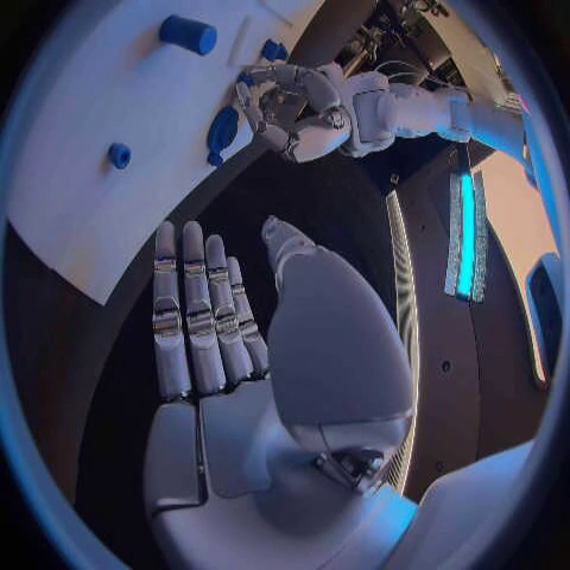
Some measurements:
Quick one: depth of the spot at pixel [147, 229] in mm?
162 mm
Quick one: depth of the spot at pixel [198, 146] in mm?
168 mm
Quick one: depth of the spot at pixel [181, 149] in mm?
139 mm
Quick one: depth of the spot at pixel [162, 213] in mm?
177 mm
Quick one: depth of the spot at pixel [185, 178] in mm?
188 mm
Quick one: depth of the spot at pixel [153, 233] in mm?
190 mm
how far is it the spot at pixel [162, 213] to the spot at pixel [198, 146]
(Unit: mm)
89 mm
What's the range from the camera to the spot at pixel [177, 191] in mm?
187 mm
